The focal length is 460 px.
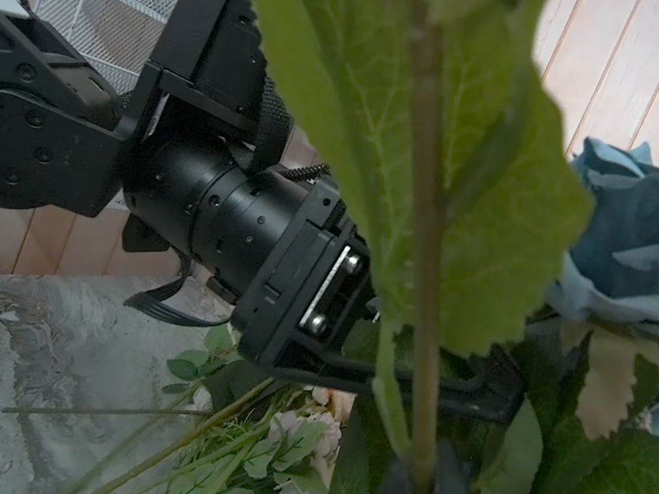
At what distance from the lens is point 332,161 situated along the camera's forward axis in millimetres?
79

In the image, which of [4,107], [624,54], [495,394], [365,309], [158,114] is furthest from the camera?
[624,54]

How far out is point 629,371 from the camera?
0.352ft

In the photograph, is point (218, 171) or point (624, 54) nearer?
point (218, 171)

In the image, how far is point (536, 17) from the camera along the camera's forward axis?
57mm

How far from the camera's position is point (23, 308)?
674 mm

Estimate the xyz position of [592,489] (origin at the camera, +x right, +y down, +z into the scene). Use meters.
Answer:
(0.068, 0.059, 0.114)

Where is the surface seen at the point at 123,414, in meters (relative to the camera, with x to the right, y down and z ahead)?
(-0.211, 0.165, 0.565)

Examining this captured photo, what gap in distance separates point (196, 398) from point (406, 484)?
1.718 feet

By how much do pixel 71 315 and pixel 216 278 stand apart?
0.538 m

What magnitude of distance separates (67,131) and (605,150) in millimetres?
202

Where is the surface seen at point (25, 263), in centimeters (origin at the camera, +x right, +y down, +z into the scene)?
(-43.7, 1.7, 79.1)

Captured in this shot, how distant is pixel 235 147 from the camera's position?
238 mm

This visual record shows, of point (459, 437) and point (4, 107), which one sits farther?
point (4, 107)

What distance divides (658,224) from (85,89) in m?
0.235

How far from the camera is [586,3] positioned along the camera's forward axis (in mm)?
554

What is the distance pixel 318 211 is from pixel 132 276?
2.467ft

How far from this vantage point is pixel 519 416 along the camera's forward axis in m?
0.137

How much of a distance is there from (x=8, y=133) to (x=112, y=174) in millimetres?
37

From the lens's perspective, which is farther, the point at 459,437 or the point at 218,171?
the point at 218,171

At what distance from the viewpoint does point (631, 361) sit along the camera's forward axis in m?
0.107

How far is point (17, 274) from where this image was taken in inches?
31.09

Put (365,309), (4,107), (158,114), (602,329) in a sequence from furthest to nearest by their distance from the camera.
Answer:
1. (158,114)
2. (4,107)
3. (365,309)
4. (602,329)
